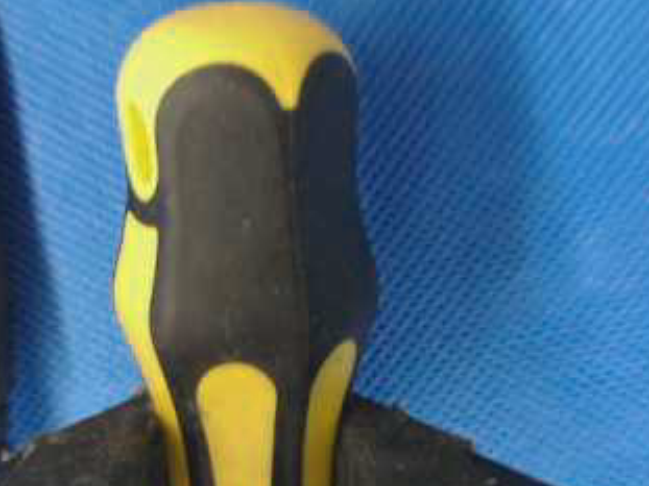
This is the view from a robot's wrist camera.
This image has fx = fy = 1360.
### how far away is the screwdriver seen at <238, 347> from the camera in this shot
Roughly 122 mm.

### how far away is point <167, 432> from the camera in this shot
Roughly 135 mm.

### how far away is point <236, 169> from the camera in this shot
Roughly 118 mm.

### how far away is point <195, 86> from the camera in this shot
Roughly 118 mm.

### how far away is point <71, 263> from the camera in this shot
Roughly 174 mm.

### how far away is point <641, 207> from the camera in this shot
Roughly 171 mm.

